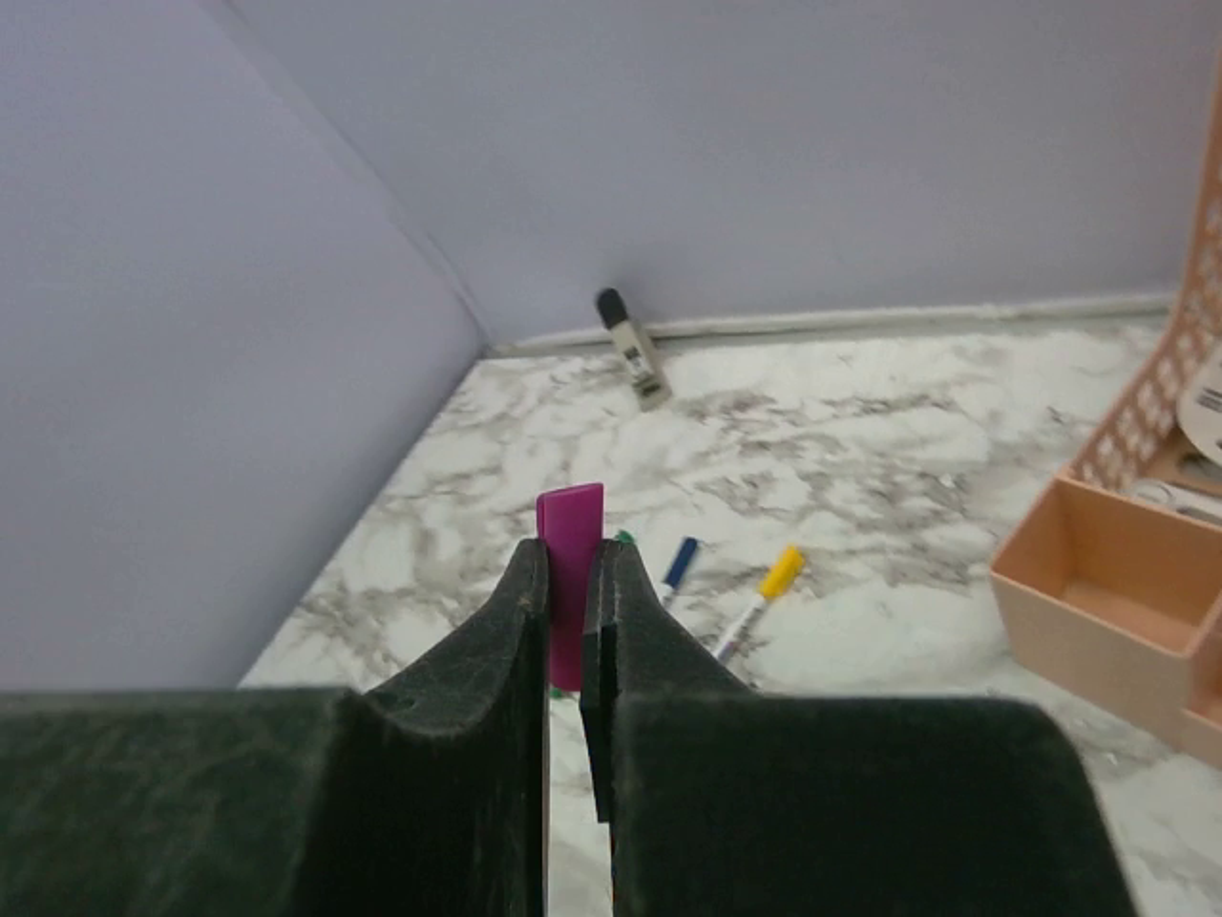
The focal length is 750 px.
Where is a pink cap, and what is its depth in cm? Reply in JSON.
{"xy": [566, 514], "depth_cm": 13.9}
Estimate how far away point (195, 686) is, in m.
0.729
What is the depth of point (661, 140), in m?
0.617
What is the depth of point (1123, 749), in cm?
35.1
